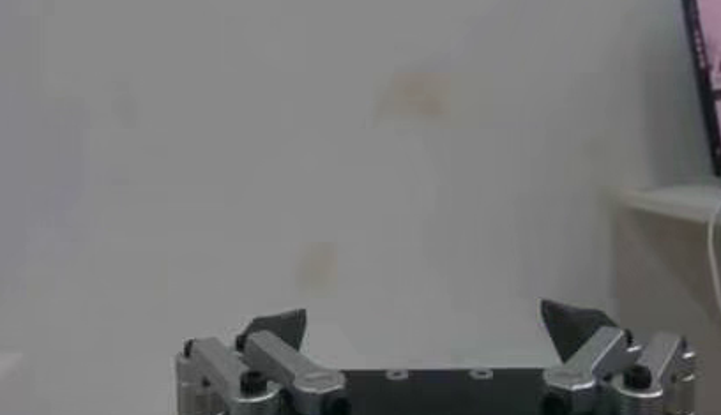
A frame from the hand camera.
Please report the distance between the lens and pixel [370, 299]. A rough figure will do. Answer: I'd say 71 centimetres.
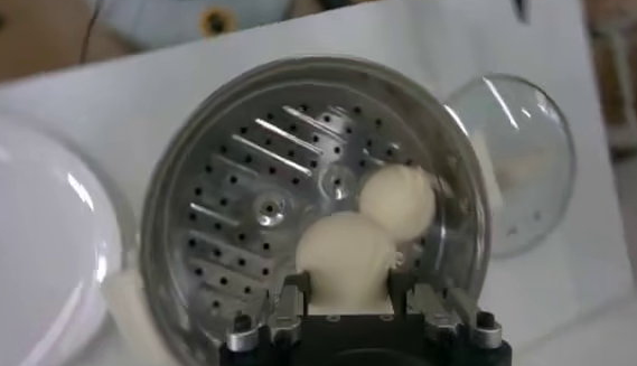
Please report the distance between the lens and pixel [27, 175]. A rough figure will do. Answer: I'd say 43 centimetres.
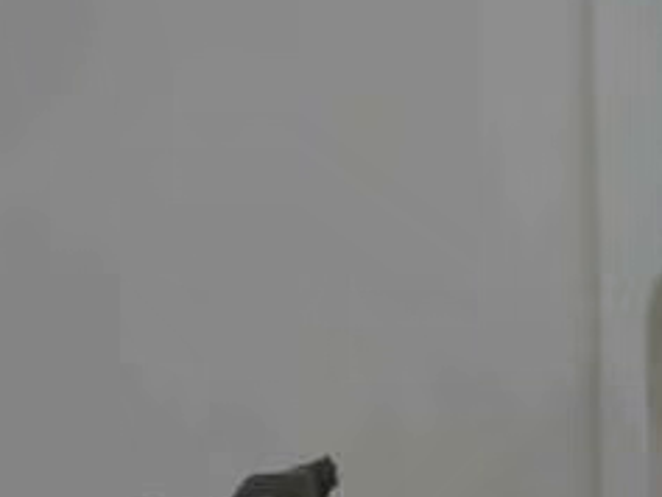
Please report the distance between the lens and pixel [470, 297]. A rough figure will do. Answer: I'd say 50 centimetres.
